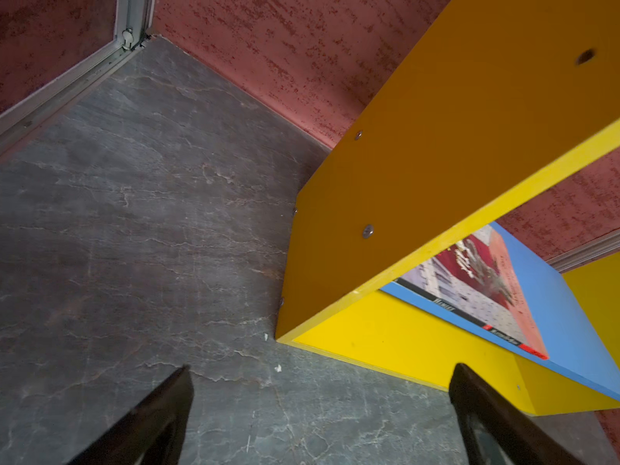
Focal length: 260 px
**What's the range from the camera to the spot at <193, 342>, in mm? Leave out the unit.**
222

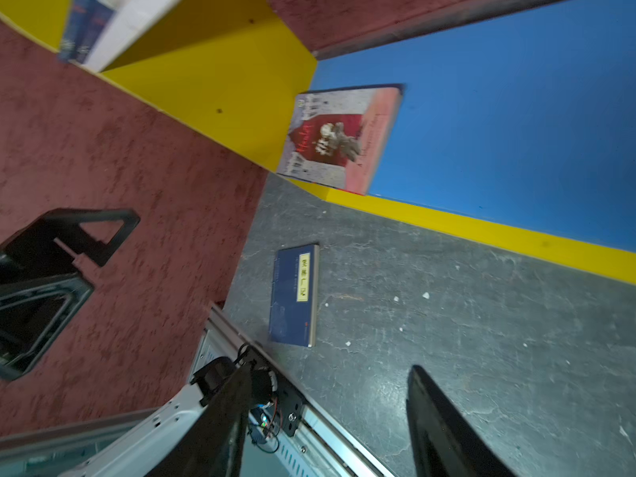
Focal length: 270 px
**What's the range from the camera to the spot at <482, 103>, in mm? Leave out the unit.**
264

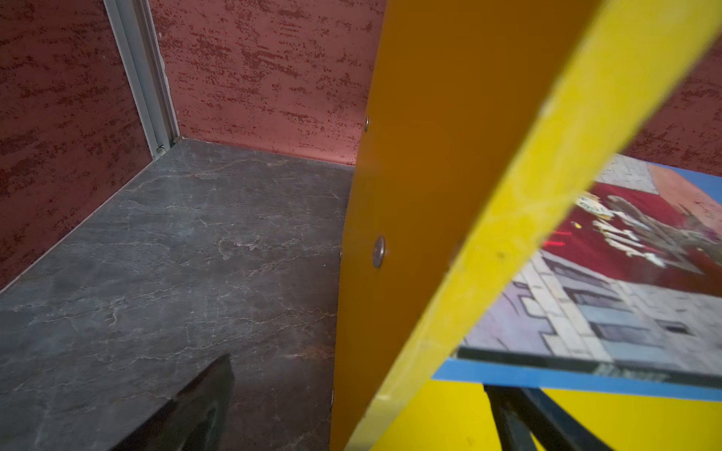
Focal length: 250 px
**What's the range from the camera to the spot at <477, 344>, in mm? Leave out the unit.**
60

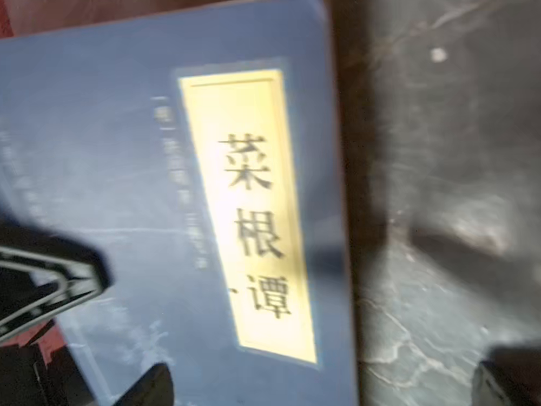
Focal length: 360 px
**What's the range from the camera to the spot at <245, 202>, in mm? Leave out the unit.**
109

